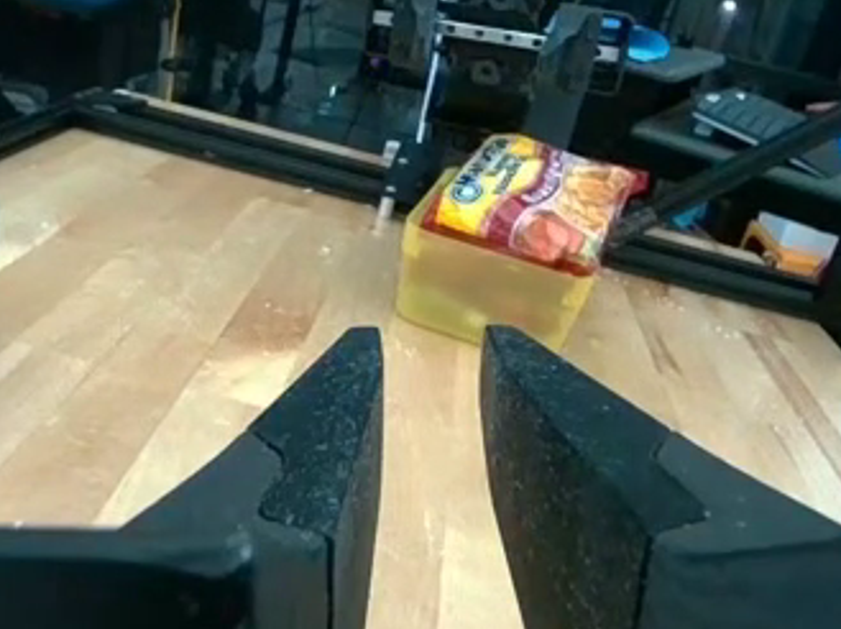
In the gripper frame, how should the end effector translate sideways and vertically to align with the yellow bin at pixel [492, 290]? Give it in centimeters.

It's 8.1 centimeters right and 17.6 centimeters down in the gripper's frame.

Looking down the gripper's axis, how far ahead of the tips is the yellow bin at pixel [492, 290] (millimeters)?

Roughly 392 millimeters.

